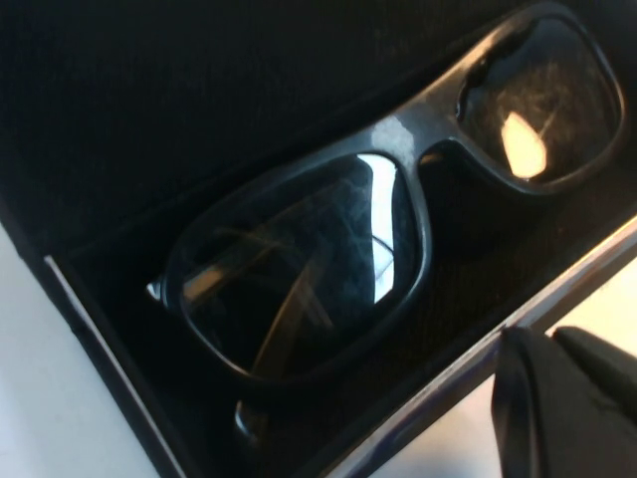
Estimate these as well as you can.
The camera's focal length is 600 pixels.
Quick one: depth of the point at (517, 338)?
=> 0.107 m
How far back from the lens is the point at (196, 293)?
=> 0.136 m
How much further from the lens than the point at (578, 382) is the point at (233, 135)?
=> 0.059 m
